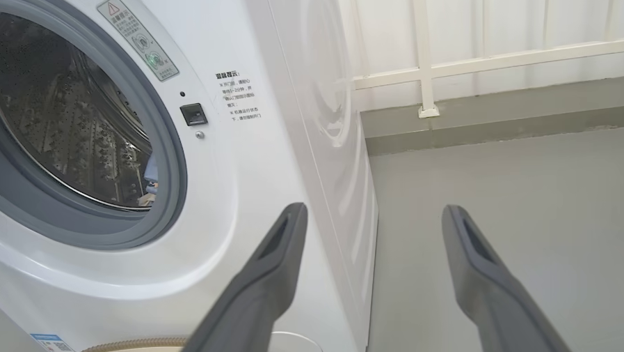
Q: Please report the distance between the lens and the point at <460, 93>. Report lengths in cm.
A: 110.4
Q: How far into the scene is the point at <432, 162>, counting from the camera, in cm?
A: 98.6
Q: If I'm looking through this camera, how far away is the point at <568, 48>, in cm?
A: 87.9
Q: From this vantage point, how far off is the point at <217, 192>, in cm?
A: 41.1
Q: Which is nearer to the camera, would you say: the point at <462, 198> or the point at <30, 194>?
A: point at <30, 194>
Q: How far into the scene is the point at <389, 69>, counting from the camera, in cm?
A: 104.0
